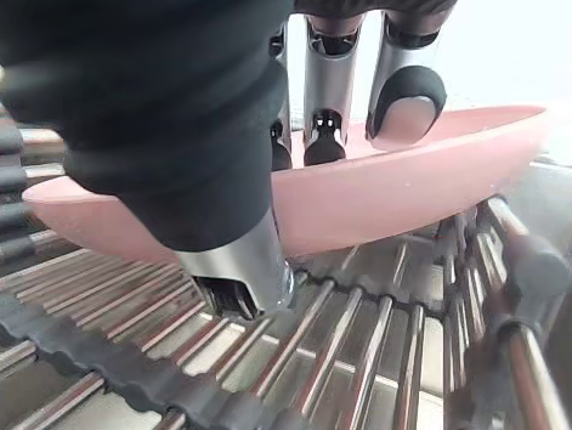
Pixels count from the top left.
**depth of the spot at pixel <428, 86>
Answer in inches. Digits only.**
4.8

**depth of the spot at pixel <208, 16>
Answer in inches. Digits only.**
1.7

**depth of the spot at pixel <514, 128>
Answer in inches. Digits only.**
3.2

**depth of the spot at pixel <481, 396>
Answer in inches. Digits only.**
3.5

**depth of the spot at pixel <266, 292>
Answer in inches. Digits only.**
3.3

**depth of the spot at pixel <75, 226>
Answer in inches. Digits only.**
4.0

**Checking: how far is the spot at pixel <524, 13> from my camera right now, in inches? Digits only.**
14.2

